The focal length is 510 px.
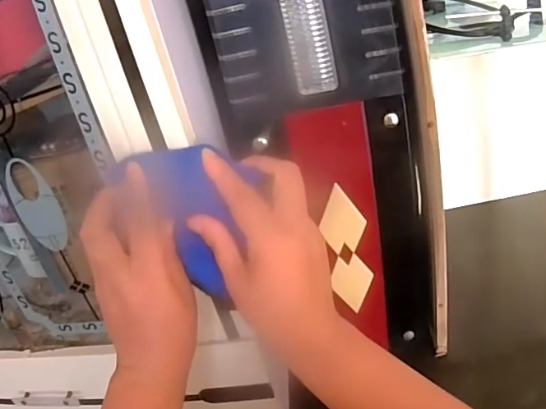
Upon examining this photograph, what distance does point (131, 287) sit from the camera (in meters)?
0.348

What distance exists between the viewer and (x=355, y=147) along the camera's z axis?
18.61 inches

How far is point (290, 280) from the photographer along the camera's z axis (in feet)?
1.133

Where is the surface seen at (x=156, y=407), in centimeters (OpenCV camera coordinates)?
(-8.6, 15.2, 35.0)

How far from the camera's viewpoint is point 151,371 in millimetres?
351

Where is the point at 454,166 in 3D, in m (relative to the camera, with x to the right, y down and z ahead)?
(0.321, -0.066, 0.852)

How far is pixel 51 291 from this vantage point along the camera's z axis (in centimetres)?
61.1

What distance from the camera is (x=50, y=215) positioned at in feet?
1.373

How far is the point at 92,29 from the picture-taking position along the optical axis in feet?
1.054

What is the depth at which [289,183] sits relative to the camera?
0.368 meters

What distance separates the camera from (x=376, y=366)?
1.130 ft
